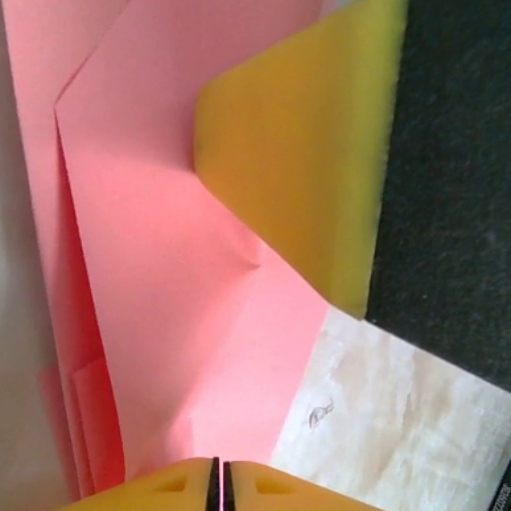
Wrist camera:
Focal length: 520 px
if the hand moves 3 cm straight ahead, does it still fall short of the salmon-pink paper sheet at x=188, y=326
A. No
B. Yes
A. No
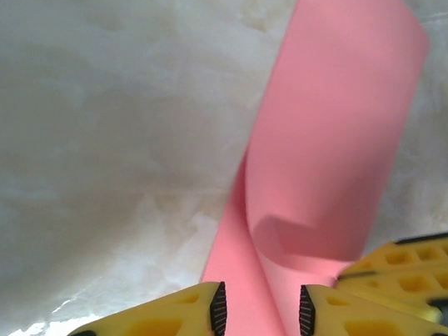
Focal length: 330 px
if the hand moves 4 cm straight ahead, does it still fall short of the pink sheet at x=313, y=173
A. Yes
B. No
A. Yes
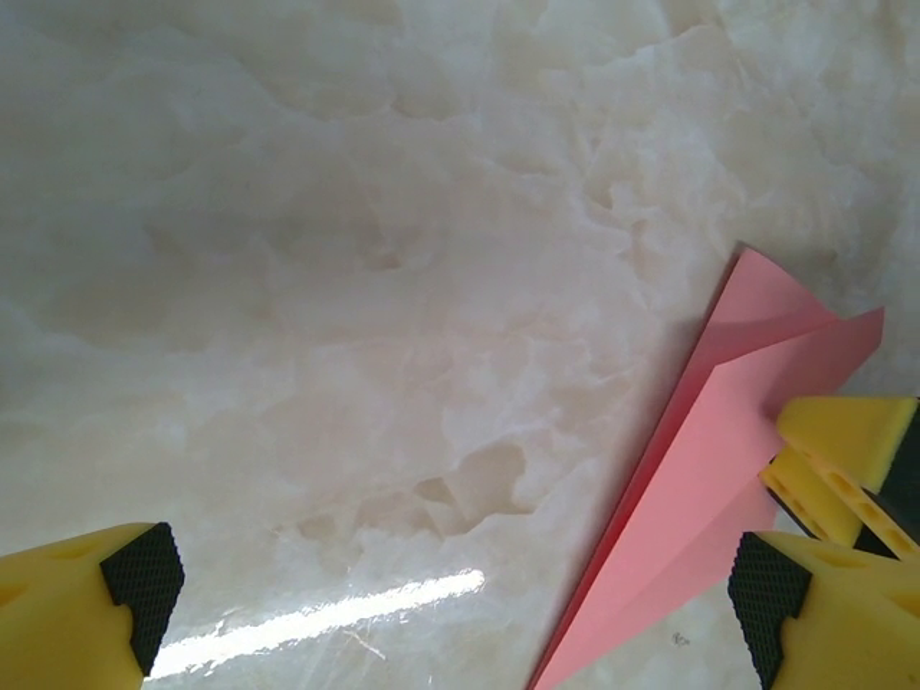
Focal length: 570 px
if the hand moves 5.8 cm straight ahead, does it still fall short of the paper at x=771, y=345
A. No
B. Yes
B. Yes
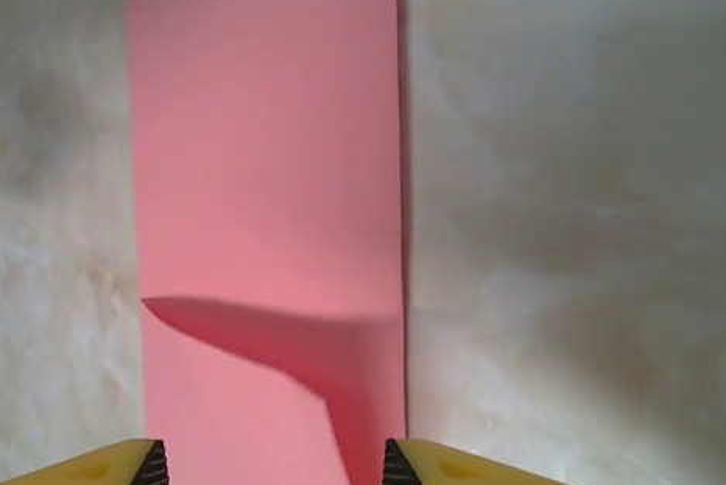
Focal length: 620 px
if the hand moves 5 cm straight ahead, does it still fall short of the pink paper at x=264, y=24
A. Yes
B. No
A. Yes
